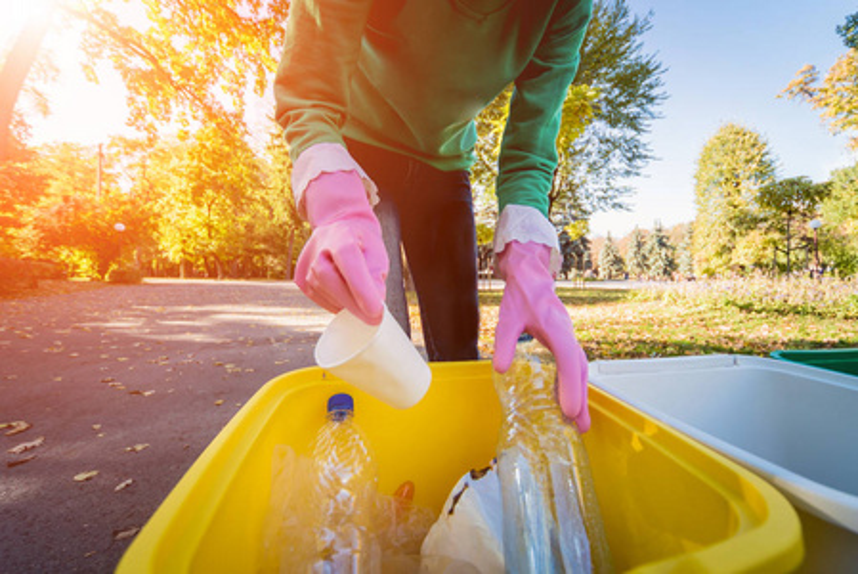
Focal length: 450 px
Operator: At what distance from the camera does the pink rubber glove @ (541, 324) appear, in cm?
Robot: ~43.4 cm.
